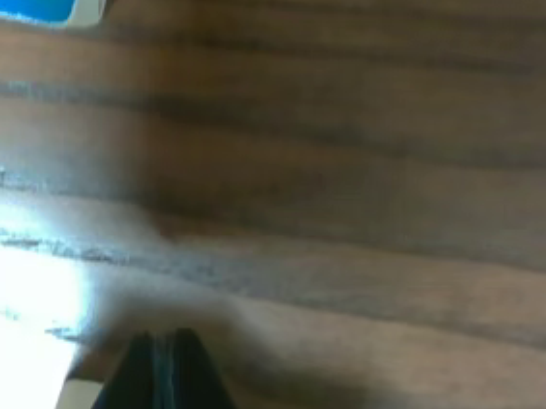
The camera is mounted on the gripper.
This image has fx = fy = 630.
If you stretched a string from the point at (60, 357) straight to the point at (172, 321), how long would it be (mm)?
Around 24 millimetres, point to point.

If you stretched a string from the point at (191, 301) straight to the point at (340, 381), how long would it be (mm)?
Around 33 millimetres, point to point.

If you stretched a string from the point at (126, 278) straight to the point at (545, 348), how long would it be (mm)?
Around 81 millimetres, point to point.

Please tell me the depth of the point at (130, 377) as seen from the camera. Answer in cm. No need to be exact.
It's roughly 8 centimetres from the lens.

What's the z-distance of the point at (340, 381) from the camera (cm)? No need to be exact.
I'd estimate 13 centimetres.

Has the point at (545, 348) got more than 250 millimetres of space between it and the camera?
Nope.

